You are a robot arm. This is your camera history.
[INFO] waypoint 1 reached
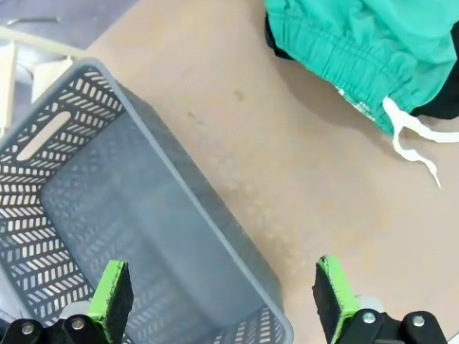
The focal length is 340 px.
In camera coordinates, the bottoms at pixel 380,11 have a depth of twenty-three centimetres.
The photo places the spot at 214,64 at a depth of thirty-eight centimetres.
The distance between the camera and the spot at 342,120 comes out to thirty-six centimetres.
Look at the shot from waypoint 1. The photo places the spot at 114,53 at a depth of forty centimetres.
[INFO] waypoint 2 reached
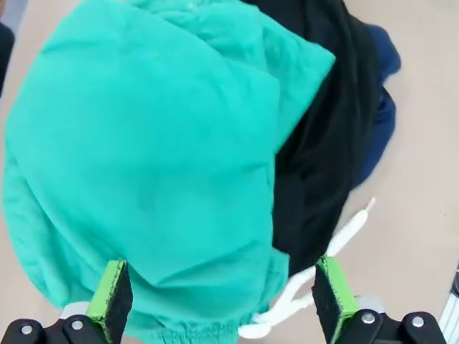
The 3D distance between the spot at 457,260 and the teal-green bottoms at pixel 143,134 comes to forty-two centimetres.
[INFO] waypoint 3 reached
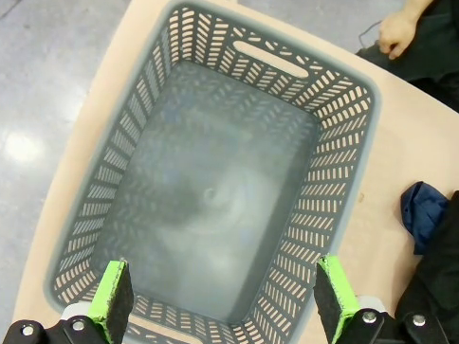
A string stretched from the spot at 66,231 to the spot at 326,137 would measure thirty centimetres.
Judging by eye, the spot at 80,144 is thirty-eight centimetres from the camera.
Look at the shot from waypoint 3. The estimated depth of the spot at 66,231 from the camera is twenty-six centimetres.
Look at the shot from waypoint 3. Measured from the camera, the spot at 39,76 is one hundred nineteen centimetres away.
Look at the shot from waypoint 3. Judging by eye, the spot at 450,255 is thirty-nine centimetres from the camera.
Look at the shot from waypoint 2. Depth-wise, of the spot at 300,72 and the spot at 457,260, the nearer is the spot at 300,72.
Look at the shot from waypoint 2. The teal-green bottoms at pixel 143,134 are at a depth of eighteen centimetres.
